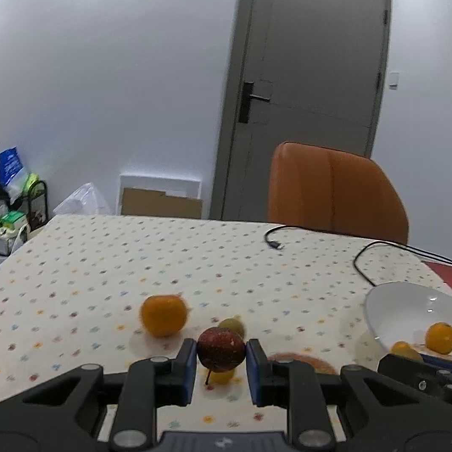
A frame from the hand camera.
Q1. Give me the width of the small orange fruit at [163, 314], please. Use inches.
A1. 1.6 in.

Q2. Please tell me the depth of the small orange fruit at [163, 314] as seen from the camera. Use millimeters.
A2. 268 mm.

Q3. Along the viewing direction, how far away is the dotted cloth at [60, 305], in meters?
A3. 0.298 m.

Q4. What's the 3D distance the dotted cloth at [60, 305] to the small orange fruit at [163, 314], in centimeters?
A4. 12.3 cm.

